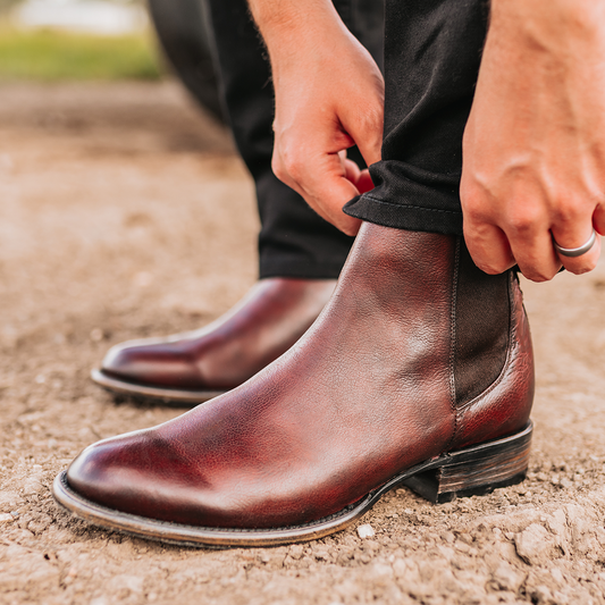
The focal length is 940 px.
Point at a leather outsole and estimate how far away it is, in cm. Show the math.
Location: (420, 480)
Opposite edges: (66, 507), (526, 467)
Size in the image = sqrt((526 - 66)^2 + (507 - 467)^2) = 462 px
Actual size ≈ 29.4 cm
Depth = focal length * actual size / size in the image = 940 * 29.4 / 462 = 59.8 cm
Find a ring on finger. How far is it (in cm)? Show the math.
Location: (576, 250)
Opposite edges: (557, 252), (596, 240)
Size in the image = sqrt((596 - 557)^2 + (252 - 240)^2) = 41 px
Actual size ≈ 2.2 cm
Depth = focal length * actual size / size in the image = 940 * 2.2 / 41 = 50.4 cm
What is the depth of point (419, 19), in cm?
54.6
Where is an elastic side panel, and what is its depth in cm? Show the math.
Location: (479, 328)
Opposite edges: (463, 243), (475, 396)
Size in the image = sqrt((475 - 463)^2 + (396 - 243)^2) = 153 px
Actual size ≈ 9.6 cm
Depth = focal length * actual size / size in the image = 940 * 9.6 / 153 = 59.0 cm
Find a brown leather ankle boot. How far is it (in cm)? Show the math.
Location: (339, 411)
Opposite edges: (98, 523), (523, 322)
Size in the image = sqrt((523 - 98)^2 + (523 - 322)^2) = 470 px
Actual size ≈ 28.6 cm
Depth = focal length * actual size / size in the image = 940 * 28.6 / 470 = 57.2 cm
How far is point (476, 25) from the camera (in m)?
0.513
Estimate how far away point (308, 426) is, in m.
0.567
